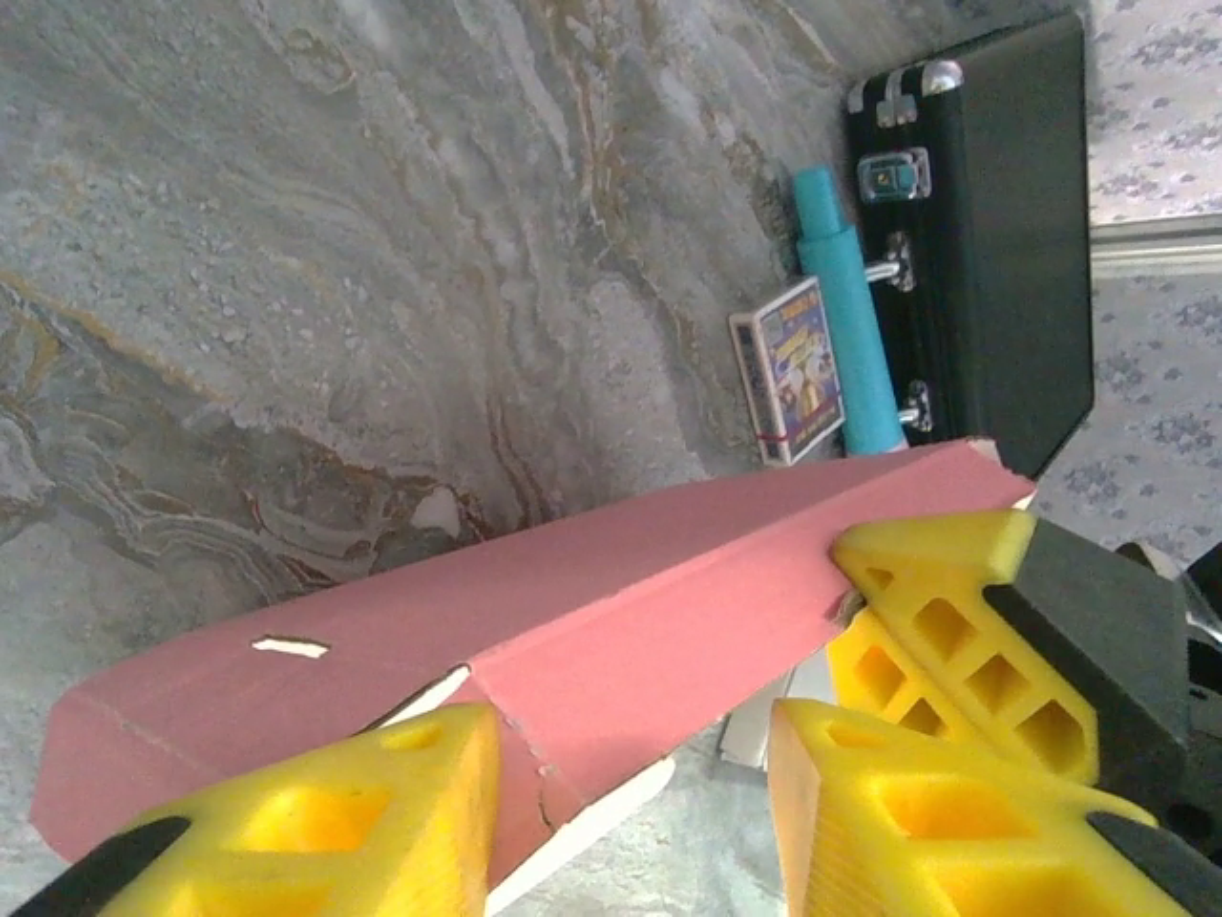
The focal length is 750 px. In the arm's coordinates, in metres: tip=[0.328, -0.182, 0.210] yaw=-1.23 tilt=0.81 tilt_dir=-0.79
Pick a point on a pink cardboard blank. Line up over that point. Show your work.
Pink cardboard blank: at (625, 621)
Going straight down, the gripper lands at: (560, 704)
Gap right in the picture: about 0.020 m
Gap up in the picture: about 0.005 m
Picture right, in the arm's axes = (cos(yaw), sin(yaw)) = (cos(-1.23), sin(-1.23)) = (0.334, -0.942)
Picture up, in the arm's axes = (-sin(yaw), cos(yaw)) = (0.942, 0.334)
Move = gap right * picture right + gap up * picture up = 0.020 * (0.334, -0.942) + 0.005 * (0.942, 0.334) = (0.011, -0.017) m
Target = tip + move = (0.328, -0.182) + (0.011, -0.017) = (0.339, -0.199) m
Distance to move = sqrt(0.011^2 + (-0.017)^2) = 0.02025 m
Already lined up (within 0.02 m)? 0.02025 >= 0.02, so no
